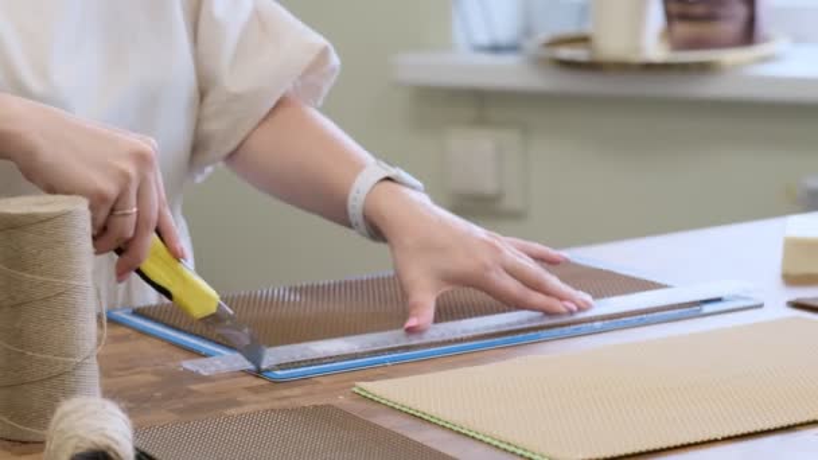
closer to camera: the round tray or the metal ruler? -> the metal ruler
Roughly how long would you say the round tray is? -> 0.29 metres
